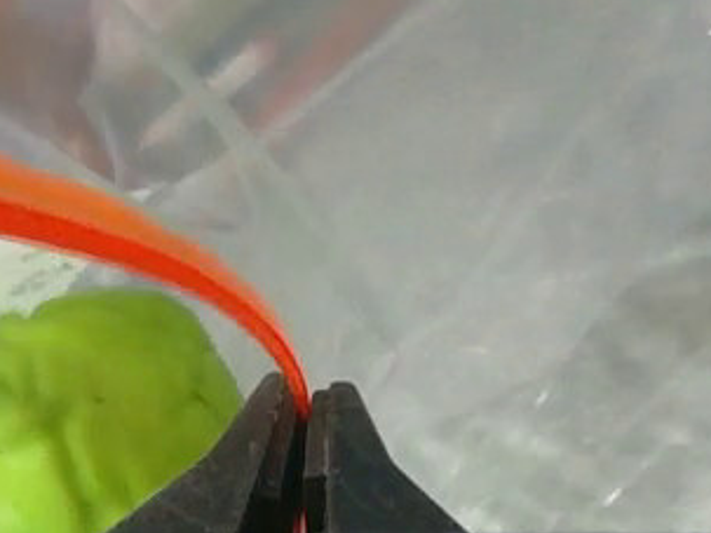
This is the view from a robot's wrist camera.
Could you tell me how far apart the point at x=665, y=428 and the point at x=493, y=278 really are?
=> I get 0.094 m.
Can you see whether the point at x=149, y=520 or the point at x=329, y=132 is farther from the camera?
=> Probably the point at x=329, y=132.
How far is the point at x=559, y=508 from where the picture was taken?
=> It's 0.398 m away.
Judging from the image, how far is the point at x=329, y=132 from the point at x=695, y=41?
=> Somewhere around 0.183 m.
